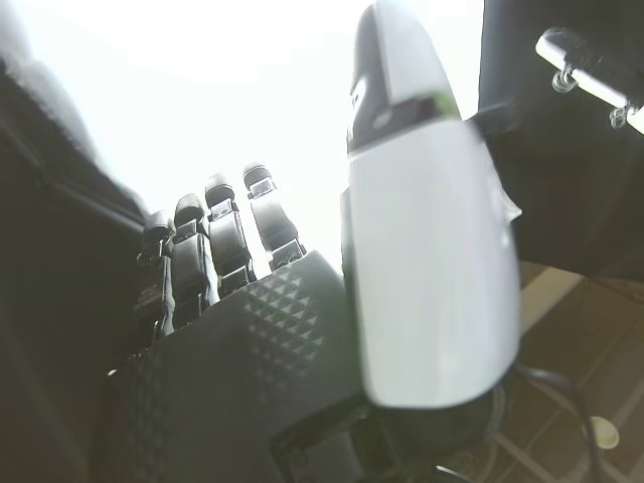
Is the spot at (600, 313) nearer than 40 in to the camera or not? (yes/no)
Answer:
no
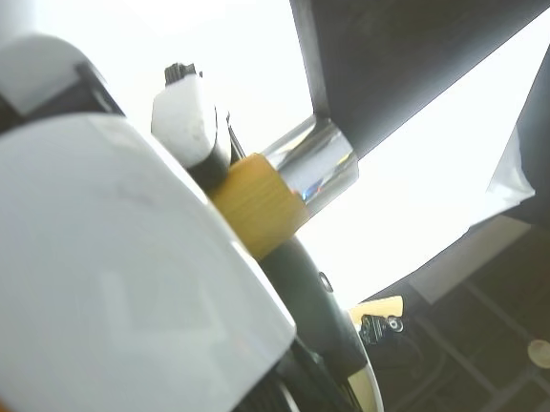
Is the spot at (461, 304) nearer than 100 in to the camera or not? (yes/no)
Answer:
yes
